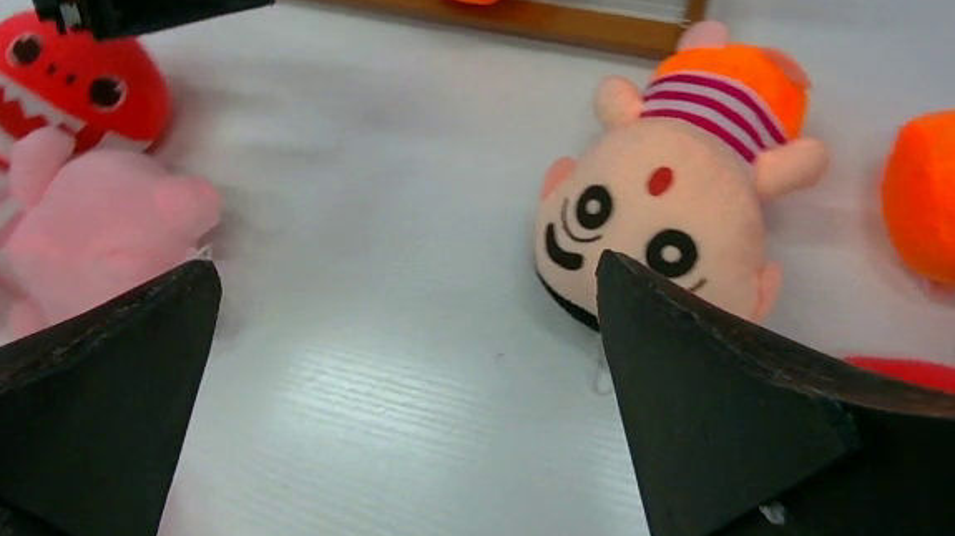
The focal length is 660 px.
(1) If objects in the photo were listed from top to bottom, which of the pink striped animal at (47, 238) or the orange-footed doll at (703, 146) would come earlier?
Solution: the orange-footed doll
(2) Which sideways error, left or right from the camera's view, does the orange-footed doll at (703, 146) have when the gripper is the reference?
Solution: right
(3) Sliding the orange-footed doll at (703, 146) straight sideways in the image until it meets the pink striped animal at (47, 238), which direction would it travel: left or right?
Solution: left
